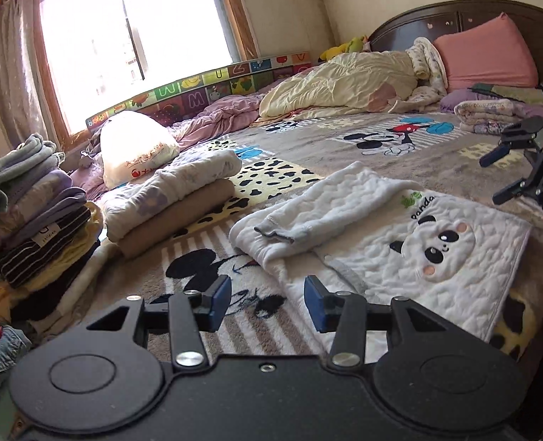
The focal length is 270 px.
the white plastic bag at <136, 149> depth value (millimetres): 1024
the rumpled cream quilt at <338, 85> observed depth (millimetres): 1008
distance between the rumpled cream quilt at <338, 85> and point <208, 114> (millimetres): 794
the cartoon-mouse blanket at <338, 149> distance to camera (millimetres): 628
point <157, 297> z-depth (millimetres): 300
